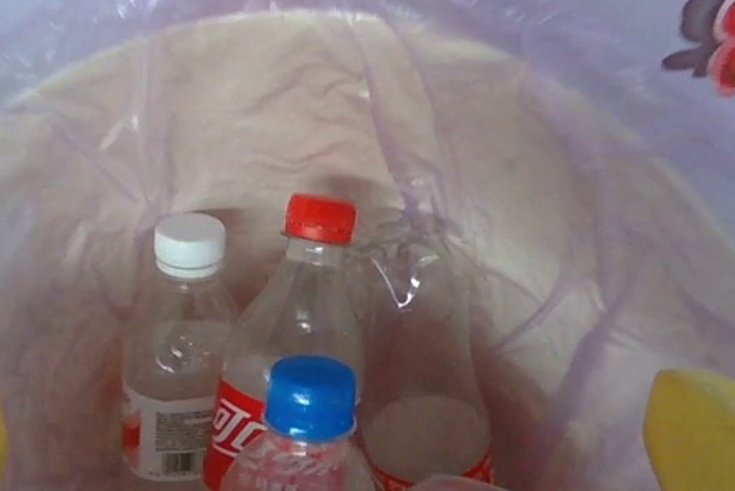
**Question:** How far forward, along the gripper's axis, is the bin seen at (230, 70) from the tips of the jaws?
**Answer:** It's 171 millimeters.

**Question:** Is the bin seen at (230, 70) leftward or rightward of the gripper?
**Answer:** Left, I think.

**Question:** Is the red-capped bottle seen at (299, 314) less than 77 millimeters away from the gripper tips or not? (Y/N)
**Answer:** N

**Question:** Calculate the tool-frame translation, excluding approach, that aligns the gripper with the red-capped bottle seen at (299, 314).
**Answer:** Go 6 millimeters to the left and 103 millimeters down.

